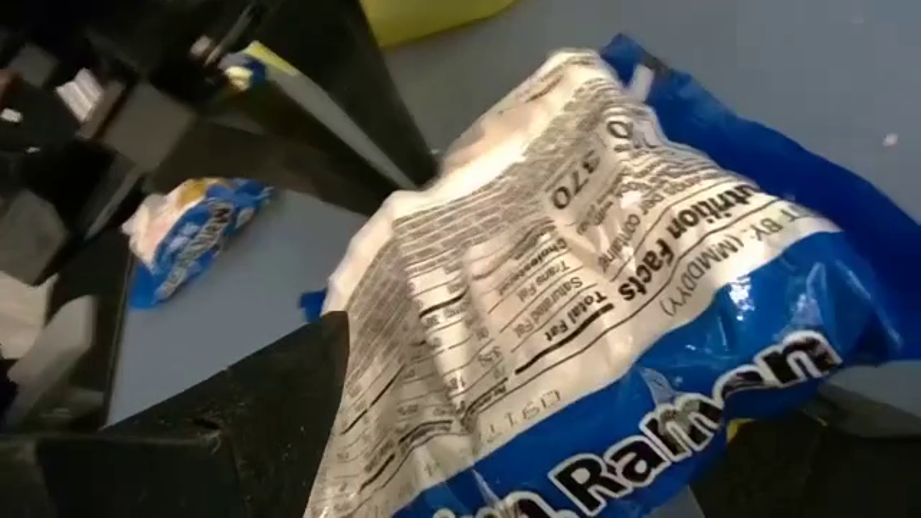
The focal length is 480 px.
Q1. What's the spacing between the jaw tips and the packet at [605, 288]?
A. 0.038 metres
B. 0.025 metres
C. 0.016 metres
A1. A

